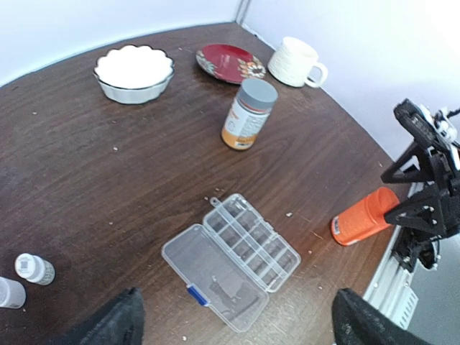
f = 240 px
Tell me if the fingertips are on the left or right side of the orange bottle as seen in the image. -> left
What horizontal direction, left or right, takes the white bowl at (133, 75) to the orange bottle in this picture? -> right
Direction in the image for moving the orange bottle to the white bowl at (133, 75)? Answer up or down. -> up
